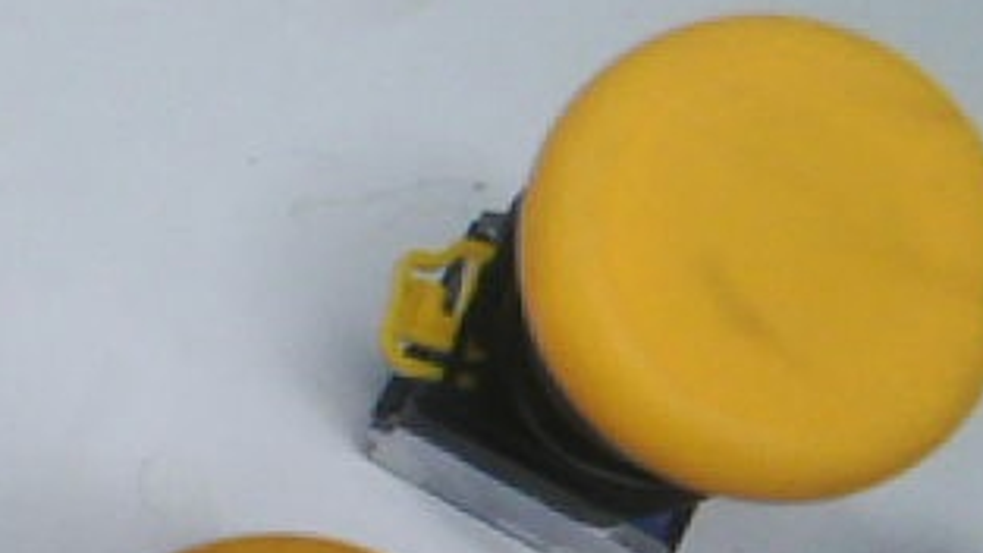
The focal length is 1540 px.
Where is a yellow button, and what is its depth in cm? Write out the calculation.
Position in the image: (774, 252)
Edge pixels: (769, 17), (769, 498)
Span in the image = 498 − 17 = 481 px
Physical span ≈ 3.7 cm
Depth = focal length × physical span / span in the image = 1540 × 3.7 / 481 = 11.8 cm
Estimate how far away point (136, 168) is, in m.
0.190
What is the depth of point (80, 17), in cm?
19.3
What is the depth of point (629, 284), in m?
0.115
